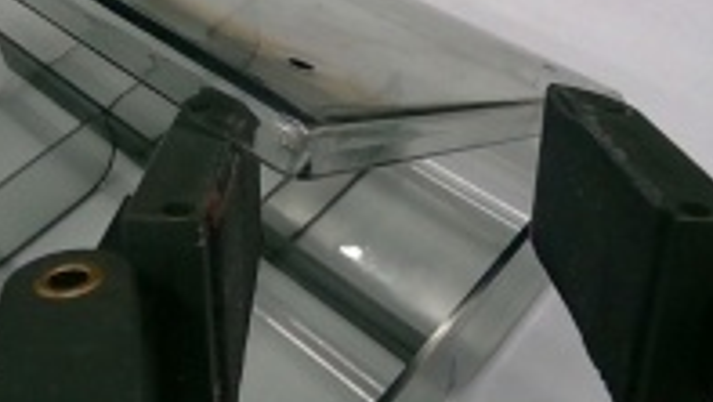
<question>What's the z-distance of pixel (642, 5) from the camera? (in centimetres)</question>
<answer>Its depth is about 27.1 cm.</answer>
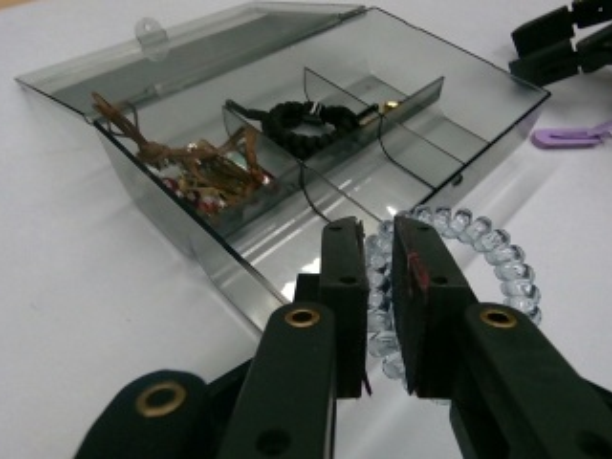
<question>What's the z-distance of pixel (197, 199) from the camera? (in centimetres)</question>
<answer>Its depth is about 18.1 cm.</answer>
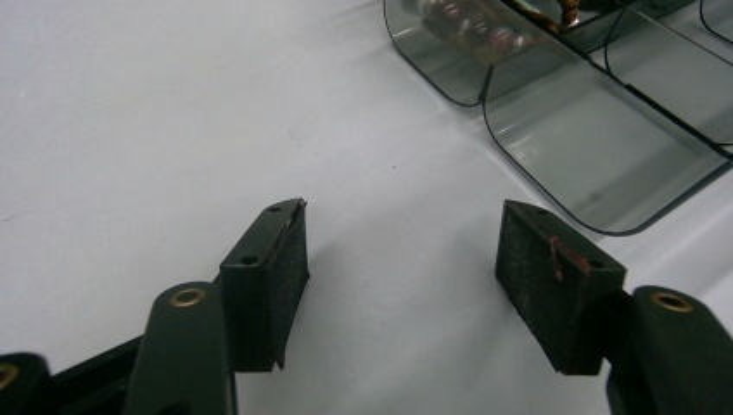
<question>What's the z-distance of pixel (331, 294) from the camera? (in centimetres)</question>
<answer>Its depth is about 10.4 cm.</answer>
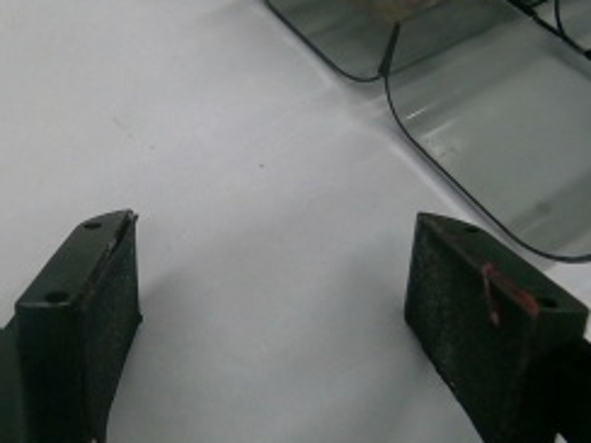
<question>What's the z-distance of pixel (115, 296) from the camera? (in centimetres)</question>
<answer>Its depth is about 7.8 cm.</answer>
